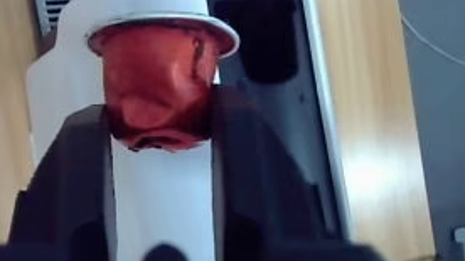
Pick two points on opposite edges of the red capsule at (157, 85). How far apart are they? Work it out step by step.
Actual size ≈ 2.9 cm
Edges: (155, 22), (160, 146)
Size in the image = √((160 − 155)² + (146 − 22)²) = 124 px
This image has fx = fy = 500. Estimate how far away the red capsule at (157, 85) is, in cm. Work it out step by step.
Distance = focal length × actual size ÷ size in the image = 500 × 2.9 ÷ 124 = 11.7 cm
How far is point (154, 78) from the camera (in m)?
0.114
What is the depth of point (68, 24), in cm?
25.4
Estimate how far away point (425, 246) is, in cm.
55.6
